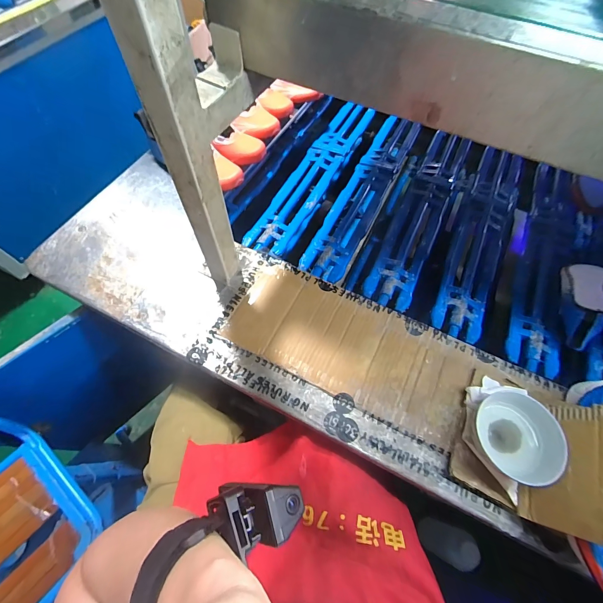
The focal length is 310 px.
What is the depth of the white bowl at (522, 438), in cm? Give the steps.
Endpoints: (519, 391), (519, 483)
Actual size: about 12.5 cm
Apparent size = 483 - 391 = 92 px
Depth = focal length * actual size / apparent size = 310 * 12.5 / 92 = 42.1 cm
